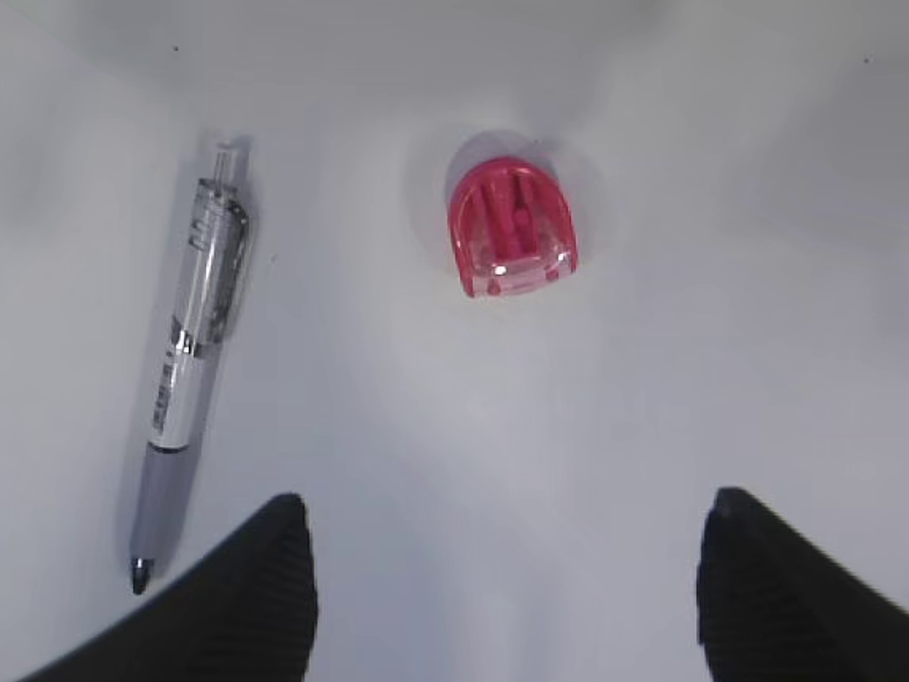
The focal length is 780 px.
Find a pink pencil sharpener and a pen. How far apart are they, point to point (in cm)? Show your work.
Pink pencil sharpener: pixel (510, 214), depth ≈ 22.8 cm
Pen: pixel (219, 222), depth ≈ 22.7 cm
Difference in the image plane ≈ 8.4 cm
Depth difference = 22.8 - 22.7 = 0.1 cm
Total distance = √(difference in the image plane² + depth difference²) = √(8.4² + 0.1²) = 8.4 cm
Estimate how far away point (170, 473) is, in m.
0.246
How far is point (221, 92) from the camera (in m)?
0.226
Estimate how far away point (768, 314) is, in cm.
25.8
